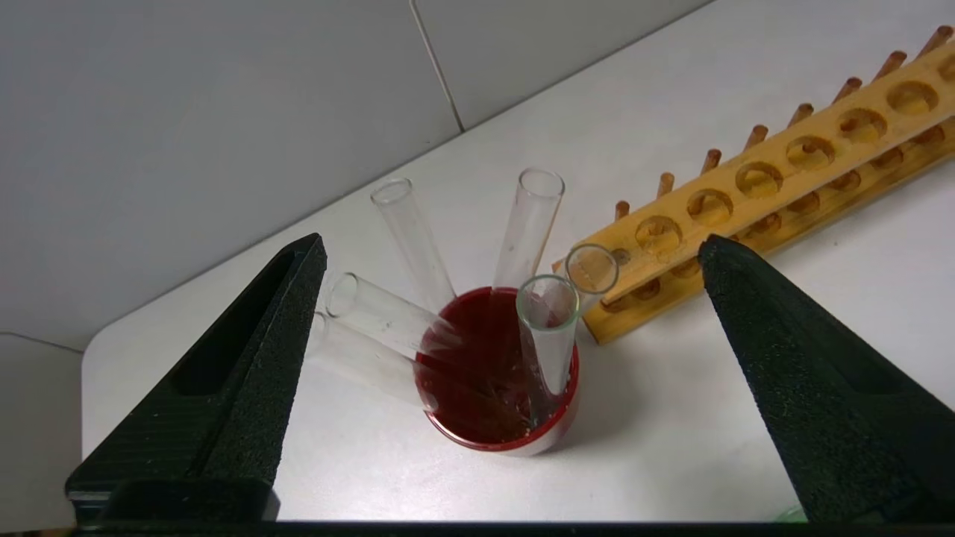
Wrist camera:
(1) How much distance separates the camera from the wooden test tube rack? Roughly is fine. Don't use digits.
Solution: twenty-five centimetres
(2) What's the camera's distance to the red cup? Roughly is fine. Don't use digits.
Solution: twenty-six centimetres
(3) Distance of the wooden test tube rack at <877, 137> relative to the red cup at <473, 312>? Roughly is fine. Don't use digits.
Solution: twenty-three centimetres
